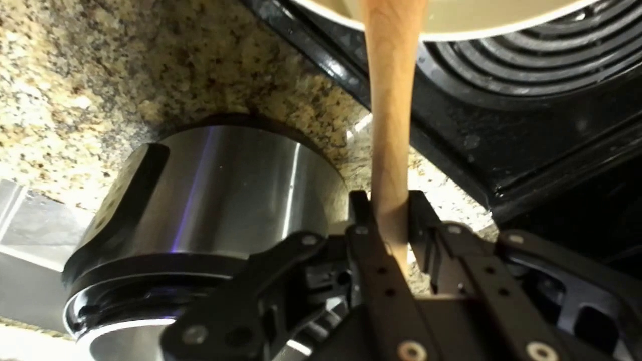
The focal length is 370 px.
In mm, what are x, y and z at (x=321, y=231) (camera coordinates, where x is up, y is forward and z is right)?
(-44, 320, -2)

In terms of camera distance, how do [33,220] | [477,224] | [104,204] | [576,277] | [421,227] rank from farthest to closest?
[33,220], [477,224], [104,204], [421,227], [576,277]

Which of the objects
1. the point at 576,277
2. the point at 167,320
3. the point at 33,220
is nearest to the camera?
the point at 576,277

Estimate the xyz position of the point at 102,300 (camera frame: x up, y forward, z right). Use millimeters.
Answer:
(-82, 253, -151)

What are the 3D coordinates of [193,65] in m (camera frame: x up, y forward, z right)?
(0.107, 0.338, -0.119)

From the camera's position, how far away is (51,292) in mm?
866

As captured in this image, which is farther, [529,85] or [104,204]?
[104,204]

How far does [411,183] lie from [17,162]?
1.517 ft

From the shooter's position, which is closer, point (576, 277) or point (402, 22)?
point (576, 277)

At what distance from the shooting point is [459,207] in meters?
0.476

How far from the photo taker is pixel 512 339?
72 mm

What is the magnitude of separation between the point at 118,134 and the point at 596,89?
447 millimetres

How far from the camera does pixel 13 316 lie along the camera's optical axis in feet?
2.617

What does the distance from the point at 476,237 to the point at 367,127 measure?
0.272 metres

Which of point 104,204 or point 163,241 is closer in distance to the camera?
point 163,241

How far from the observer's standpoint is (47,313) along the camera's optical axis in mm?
837

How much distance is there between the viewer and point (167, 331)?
0.274 feet

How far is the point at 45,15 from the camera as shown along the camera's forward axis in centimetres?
30.6

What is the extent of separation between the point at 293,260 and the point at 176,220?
184 mm

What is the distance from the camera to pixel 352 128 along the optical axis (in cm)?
38.8

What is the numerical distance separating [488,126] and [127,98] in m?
0.340

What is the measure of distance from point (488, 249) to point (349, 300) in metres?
0.049

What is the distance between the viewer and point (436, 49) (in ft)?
0.860
